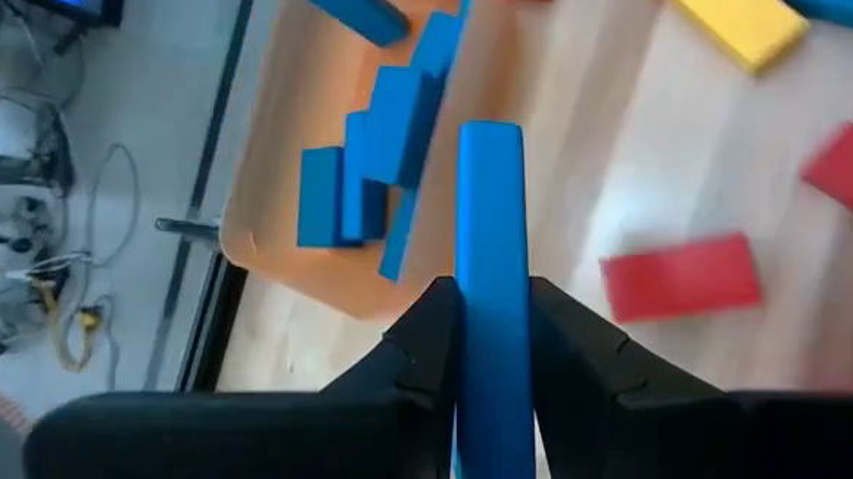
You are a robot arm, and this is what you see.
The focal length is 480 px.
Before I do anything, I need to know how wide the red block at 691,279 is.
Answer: Probably around 2.9 centimetres.
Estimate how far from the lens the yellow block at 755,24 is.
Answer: Its depth is about 19.9 centimetres.
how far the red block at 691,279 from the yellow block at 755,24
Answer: It's about 11.1 centimetres.
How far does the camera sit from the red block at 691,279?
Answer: Estimated at 20.1 centimetres.
